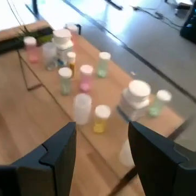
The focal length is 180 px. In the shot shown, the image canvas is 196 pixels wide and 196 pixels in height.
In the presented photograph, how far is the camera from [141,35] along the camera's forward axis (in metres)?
2.57

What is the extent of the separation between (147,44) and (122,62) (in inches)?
23.68

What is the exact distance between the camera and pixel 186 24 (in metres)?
2.67

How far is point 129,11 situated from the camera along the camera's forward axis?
3.04 metres

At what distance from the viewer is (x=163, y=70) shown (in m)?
2.12

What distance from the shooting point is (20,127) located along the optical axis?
0.48m

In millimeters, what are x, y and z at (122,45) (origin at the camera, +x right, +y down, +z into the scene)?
(315, -693, 2344)

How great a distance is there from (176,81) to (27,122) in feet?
6.11

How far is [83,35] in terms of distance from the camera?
2382 mm

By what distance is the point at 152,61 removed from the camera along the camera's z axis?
219.3cm

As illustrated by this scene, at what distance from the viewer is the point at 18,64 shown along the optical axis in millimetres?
641

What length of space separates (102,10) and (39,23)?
2.39 meters

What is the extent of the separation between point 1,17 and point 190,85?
2540 mm

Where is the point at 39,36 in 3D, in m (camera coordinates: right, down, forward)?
(-0.211, -0.220, 0.620)

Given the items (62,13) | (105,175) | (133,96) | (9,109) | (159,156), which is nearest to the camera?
(159,156)

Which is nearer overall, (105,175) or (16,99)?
(105,175)

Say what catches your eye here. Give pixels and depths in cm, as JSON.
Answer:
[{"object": "pink-capped bottle", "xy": [86, 76], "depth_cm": 36.8}, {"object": "white jar", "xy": [137, 95], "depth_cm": 30.4}]

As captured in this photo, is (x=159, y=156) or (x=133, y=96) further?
(x=133, y=96)
